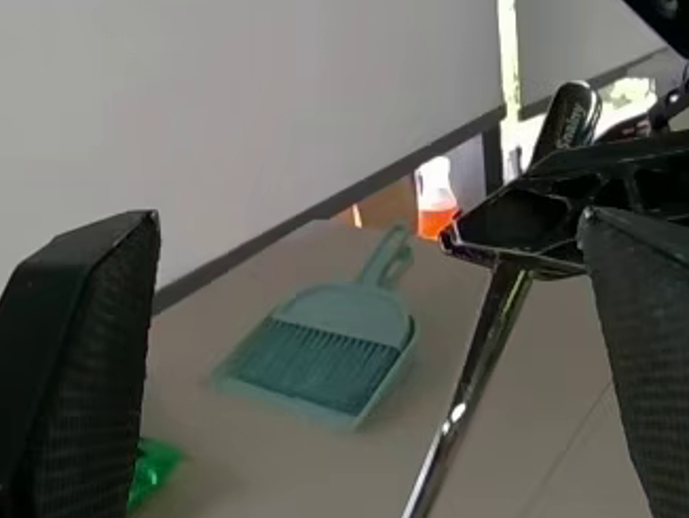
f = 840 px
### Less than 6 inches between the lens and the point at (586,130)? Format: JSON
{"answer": false}

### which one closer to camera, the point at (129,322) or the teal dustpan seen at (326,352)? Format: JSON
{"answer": "point at (129,322)"}

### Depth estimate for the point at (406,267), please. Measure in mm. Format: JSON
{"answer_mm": 800}

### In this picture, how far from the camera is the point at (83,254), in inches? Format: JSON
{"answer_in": 3.2}

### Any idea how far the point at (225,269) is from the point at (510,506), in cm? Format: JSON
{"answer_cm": 50.4}

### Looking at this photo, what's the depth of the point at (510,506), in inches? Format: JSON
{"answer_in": 19.6}

